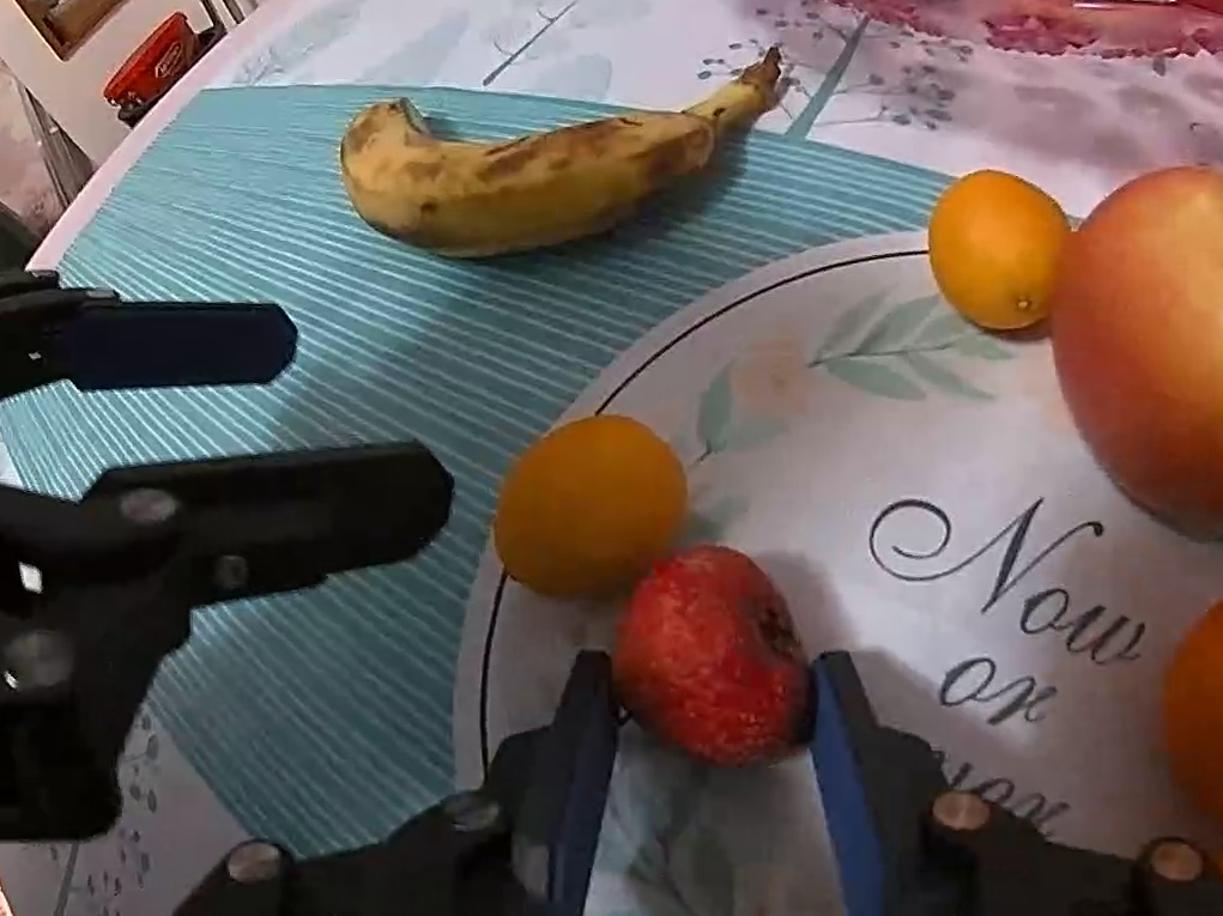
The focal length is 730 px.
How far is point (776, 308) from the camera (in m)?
0.165
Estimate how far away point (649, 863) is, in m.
0.120
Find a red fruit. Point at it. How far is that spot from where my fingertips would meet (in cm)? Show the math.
Where the fingertips would meet: at (718, 682), depth ≈ 12.9 cm
Red fruit: at (712, 669), depth ≈ 10.4 cm
Ahead = object depth − fingertip depth = 10.4 − 12.9 = -2.5 cm
Right of the fingertips ≈ -0.1 cm
Down from the fingertips ≈ -0.9 cm
Total distance = √(ahead² + right² + down²) = √((-2.5)² + (-0.1)² + (-0.9)²) = 2.7 cm
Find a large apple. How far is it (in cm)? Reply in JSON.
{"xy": [1218, 362], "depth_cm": 8.6}
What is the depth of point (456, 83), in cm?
24.0
